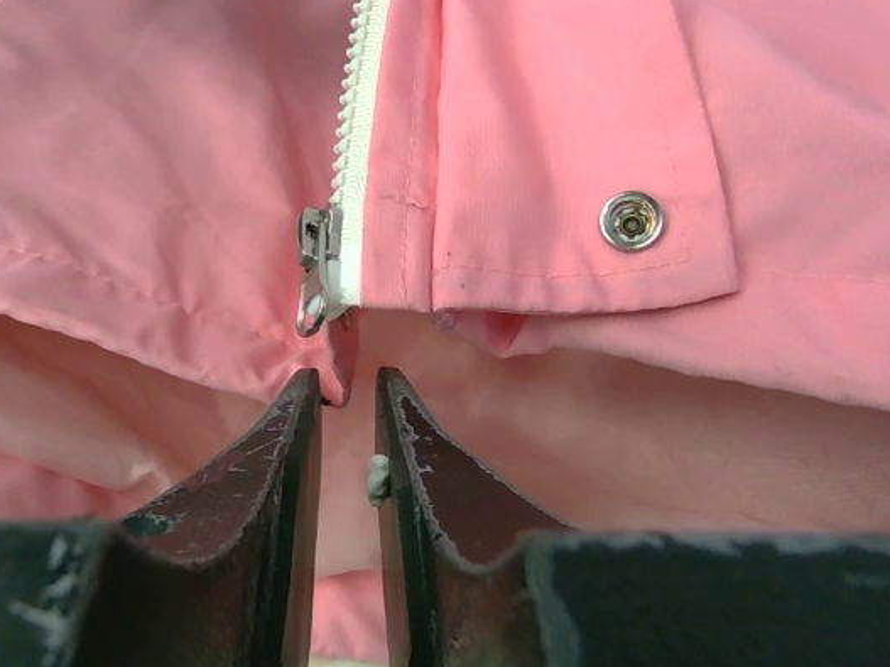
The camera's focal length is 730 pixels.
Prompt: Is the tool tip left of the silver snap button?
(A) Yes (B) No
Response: (A) Yes

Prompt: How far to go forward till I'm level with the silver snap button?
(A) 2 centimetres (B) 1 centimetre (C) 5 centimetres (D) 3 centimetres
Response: (B) 1 centimetre

